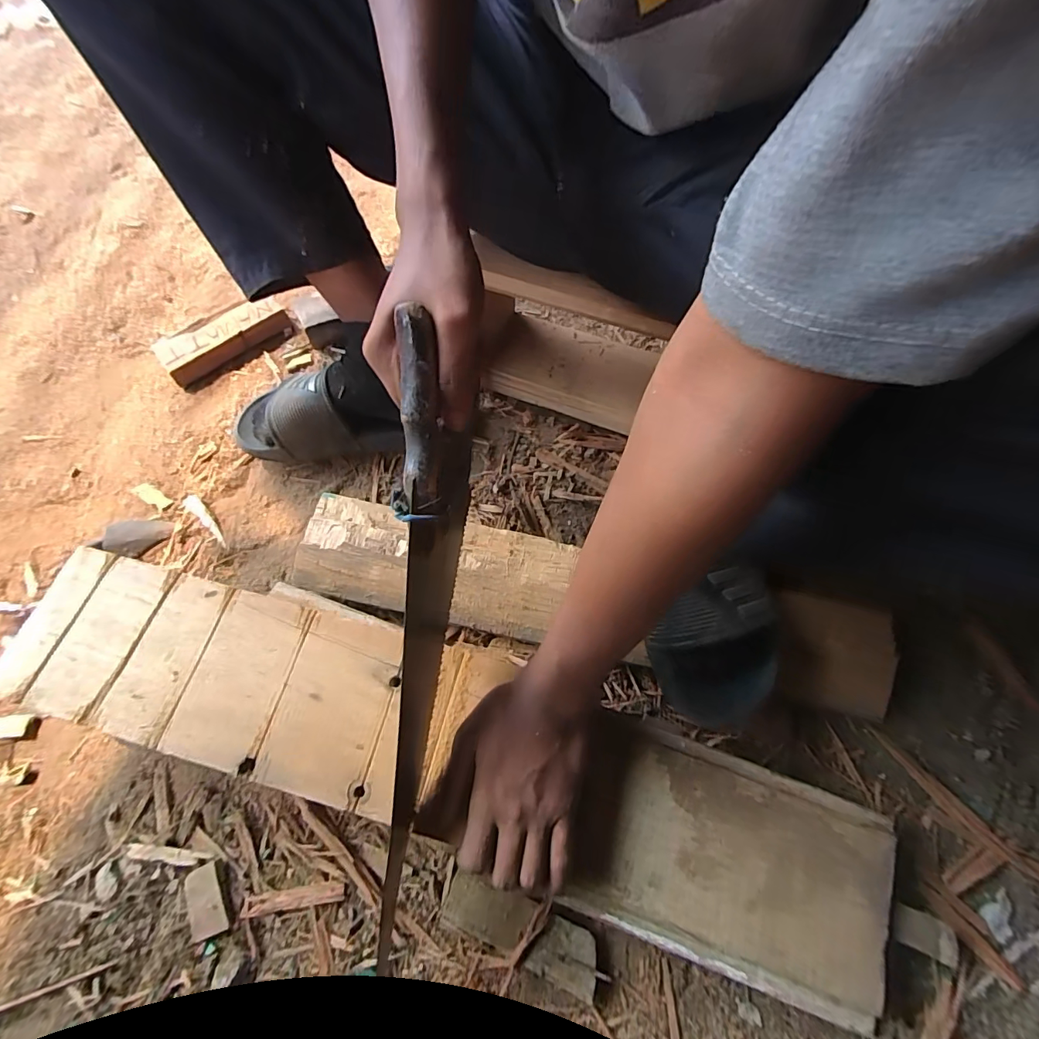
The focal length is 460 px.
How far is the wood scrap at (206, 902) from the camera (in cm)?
37.3
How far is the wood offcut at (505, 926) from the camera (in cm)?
36.3
